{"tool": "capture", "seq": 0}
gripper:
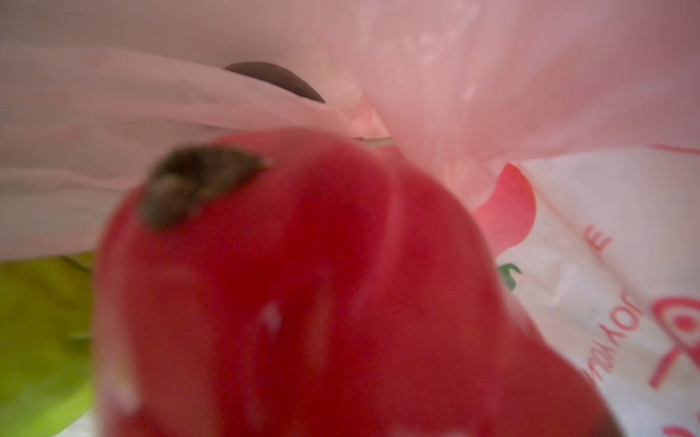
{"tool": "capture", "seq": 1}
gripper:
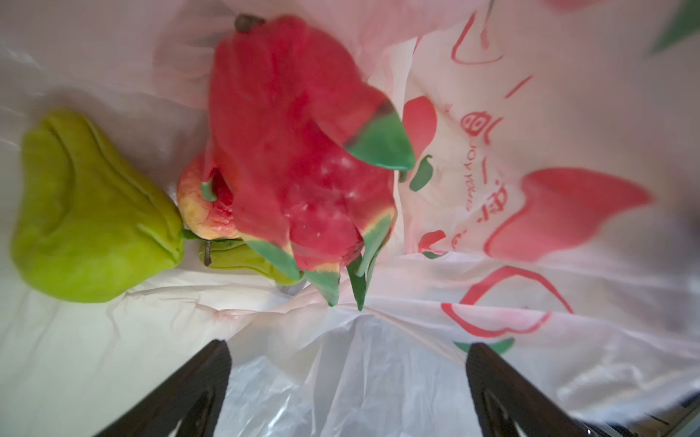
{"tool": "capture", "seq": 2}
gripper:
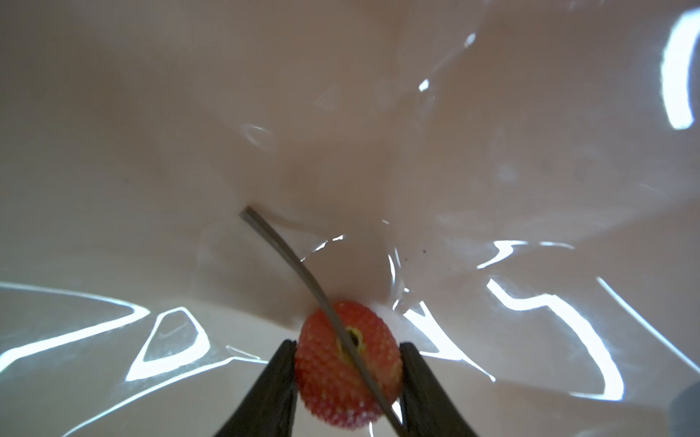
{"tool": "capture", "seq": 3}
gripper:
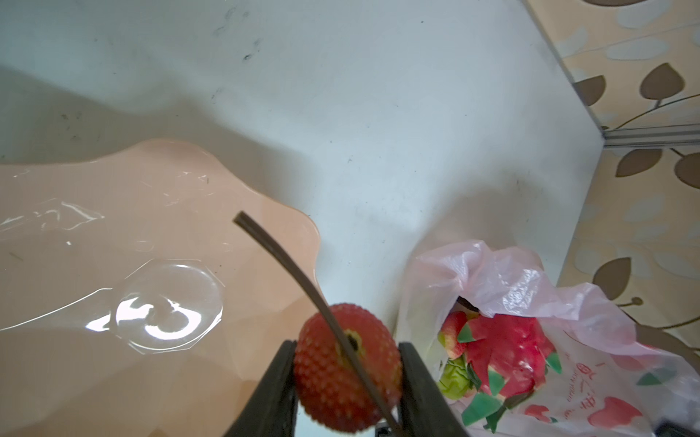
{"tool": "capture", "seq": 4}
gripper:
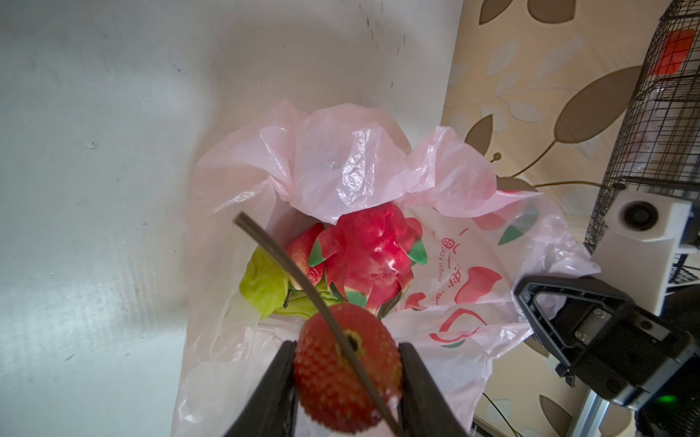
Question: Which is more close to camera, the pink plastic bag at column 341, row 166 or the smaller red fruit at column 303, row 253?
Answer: the pink plastic bag

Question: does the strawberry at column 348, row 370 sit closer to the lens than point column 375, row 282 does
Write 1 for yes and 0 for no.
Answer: 1

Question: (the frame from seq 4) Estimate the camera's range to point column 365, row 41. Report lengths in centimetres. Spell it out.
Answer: thirty-one centimetres

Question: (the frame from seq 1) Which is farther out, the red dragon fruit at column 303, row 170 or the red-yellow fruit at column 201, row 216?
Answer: the red-yellow fruit

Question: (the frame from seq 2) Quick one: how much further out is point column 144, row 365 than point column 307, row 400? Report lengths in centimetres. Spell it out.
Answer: two centimetres

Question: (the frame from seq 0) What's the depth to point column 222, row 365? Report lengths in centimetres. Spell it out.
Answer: nine centimetres

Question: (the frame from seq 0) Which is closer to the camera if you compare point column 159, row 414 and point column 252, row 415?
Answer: point column 252, row 415

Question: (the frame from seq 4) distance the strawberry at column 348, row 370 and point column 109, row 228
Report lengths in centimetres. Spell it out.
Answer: eighteen centimetres

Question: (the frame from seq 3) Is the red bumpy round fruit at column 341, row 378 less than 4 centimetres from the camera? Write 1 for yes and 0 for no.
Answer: 0

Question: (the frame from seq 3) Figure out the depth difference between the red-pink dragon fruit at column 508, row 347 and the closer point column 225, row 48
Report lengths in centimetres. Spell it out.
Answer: ten centimetres

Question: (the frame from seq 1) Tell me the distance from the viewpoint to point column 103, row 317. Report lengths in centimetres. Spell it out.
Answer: seventeen centimetres

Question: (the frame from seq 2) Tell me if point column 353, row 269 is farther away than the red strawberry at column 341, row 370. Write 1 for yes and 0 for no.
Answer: 1

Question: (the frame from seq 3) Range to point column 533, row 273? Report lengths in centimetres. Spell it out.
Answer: twenty-seven centimetres

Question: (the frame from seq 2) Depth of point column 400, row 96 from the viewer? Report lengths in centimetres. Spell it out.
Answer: six centimetres

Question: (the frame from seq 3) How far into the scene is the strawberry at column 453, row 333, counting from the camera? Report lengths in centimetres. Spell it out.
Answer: thirty-five centimetres

